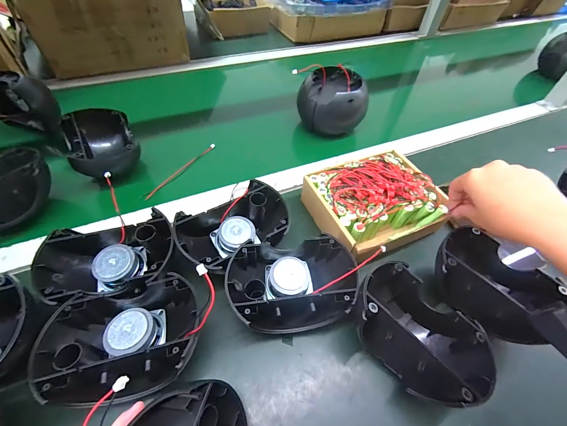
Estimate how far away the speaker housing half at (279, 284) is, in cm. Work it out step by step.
Endpoints: (224, 284), (358, 284)
Actual size ≈ 14.8 cm
Apparent size = 358 - 224 = 134 px
Focal length ≈ 280 px
Distance from the camera = focal length * actual size / apparent size = 280 * 14.8 / 134 = 30.9 cm
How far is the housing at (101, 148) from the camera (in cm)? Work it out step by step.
Endpoints: (67, 143), (139, 144)
Actual size ≈ 11.5 cm
Apparent size = sqrt((139 - 67)^2 + (144 - 143)^2) = 72 px
Distance from the camera = focal length * actual size / apparent size = 280 * 11.5 / 72 = 44.7 cm
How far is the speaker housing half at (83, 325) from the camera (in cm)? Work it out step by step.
Endpoints: (27, 370), (200, 321)
Actual size ≈ 16.9 cm
Apparent size = sqrt((200 - 27)^2 + (370 - 321)^2) = 180 px
Distance from the camera = focal length * actual size / apparent size = 280 * 16.9 / 180 = 26.3 cm
